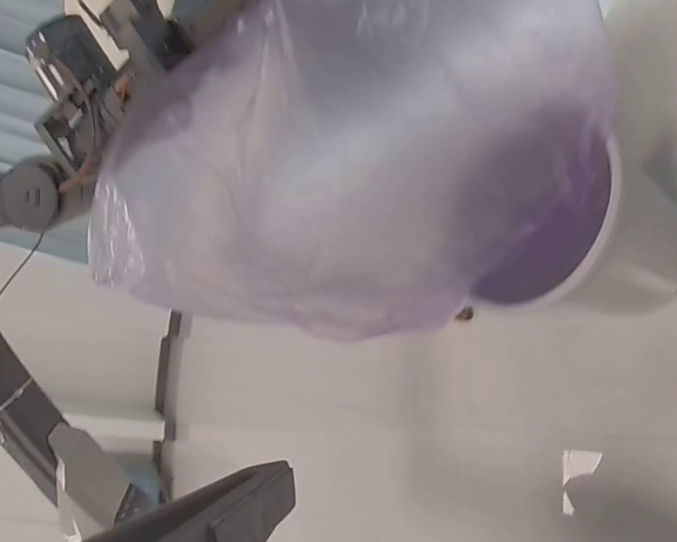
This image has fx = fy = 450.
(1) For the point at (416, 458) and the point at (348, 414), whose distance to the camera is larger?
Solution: point at (348, 414)
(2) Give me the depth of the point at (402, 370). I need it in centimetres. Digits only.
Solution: 94.3
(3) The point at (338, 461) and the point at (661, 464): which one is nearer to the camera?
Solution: point at (661, 464)
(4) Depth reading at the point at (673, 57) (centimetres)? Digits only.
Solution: 47.2
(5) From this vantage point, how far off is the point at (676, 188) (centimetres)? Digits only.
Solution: 44.3
